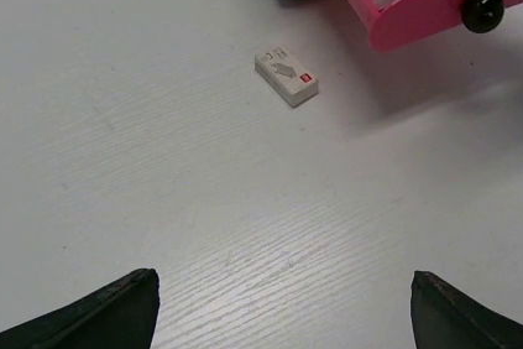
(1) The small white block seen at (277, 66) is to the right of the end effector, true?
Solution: No
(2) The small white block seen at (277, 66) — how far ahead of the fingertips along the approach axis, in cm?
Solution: 29.4 cm
